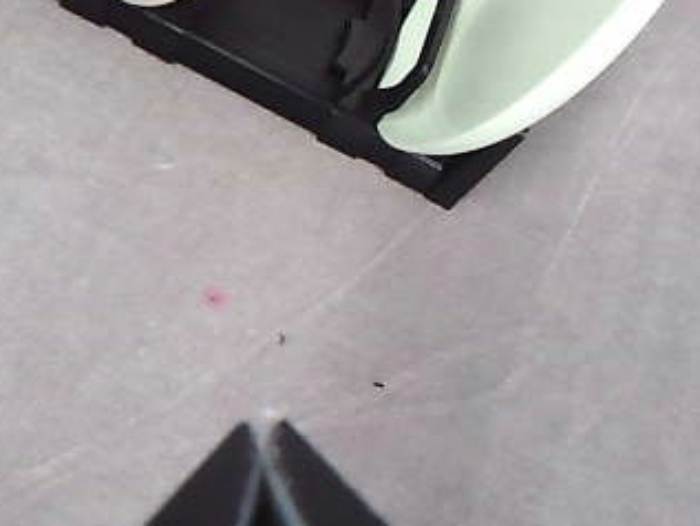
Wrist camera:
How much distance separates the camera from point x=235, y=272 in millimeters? ~484 mm
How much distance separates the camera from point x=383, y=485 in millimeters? ~472 mm
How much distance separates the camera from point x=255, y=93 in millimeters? ~524 mm
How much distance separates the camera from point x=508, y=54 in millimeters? ~472 mm
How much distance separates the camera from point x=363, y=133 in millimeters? ~524 mm
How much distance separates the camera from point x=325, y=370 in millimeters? ~483 mm
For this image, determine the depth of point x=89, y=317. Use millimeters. ~445 mm
